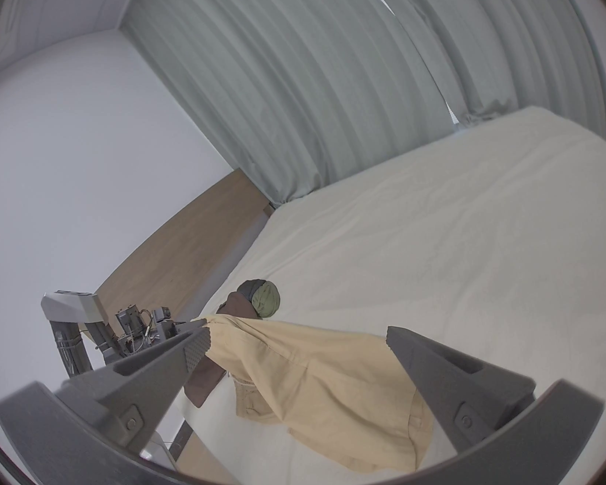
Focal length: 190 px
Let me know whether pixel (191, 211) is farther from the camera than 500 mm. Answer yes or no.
yes
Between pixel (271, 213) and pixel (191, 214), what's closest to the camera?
pixel (191, 214)
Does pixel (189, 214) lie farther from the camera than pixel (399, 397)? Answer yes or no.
yes
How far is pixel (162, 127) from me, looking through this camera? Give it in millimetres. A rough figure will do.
1062 mm
